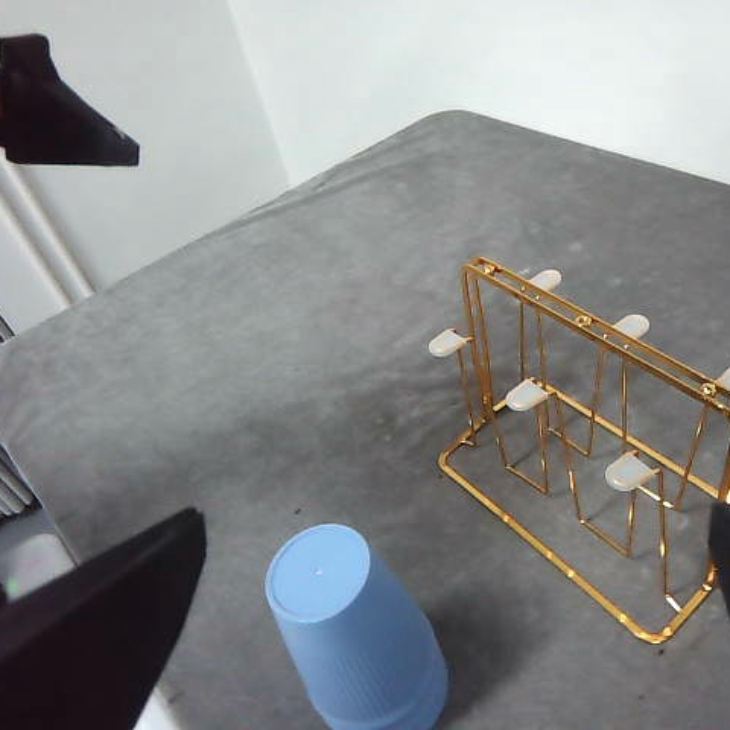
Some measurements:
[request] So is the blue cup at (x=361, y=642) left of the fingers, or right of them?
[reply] left
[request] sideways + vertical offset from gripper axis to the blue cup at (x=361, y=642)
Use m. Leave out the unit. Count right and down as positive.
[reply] [-0.050, 0.194]
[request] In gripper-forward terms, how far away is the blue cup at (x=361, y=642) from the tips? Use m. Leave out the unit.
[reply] 0.178
